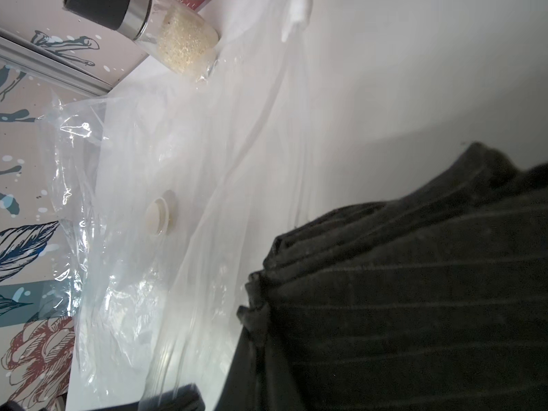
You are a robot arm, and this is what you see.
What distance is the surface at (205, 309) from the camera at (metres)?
0.221 metres
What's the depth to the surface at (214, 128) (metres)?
0.246 metres
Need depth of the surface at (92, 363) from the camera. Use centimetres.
37.7 centimetres
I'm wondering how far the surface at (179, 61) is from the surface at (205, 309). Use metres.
0.242 metres
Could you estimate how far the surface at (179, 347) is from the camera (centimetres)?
23.7 centimetres
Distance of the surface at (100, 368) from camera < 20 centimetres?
no
